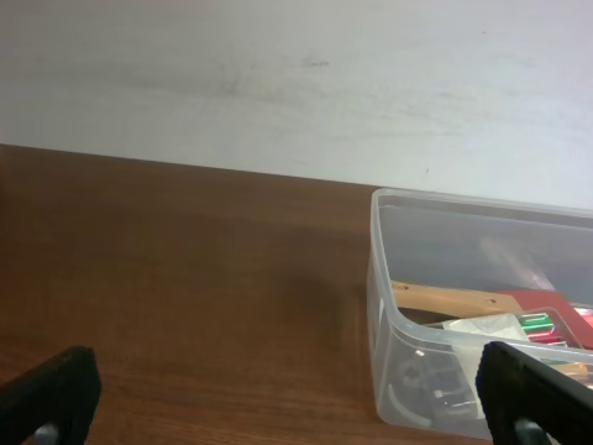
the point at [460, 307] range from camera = 34.9 centimetres.
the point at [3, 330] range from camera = 31.9 centimetres.
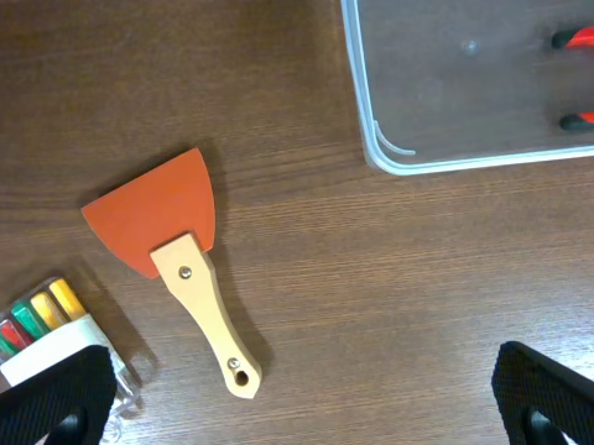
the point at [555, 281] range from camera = 29.3 centimetres.
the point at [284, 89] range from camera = 30.0 centimetres.
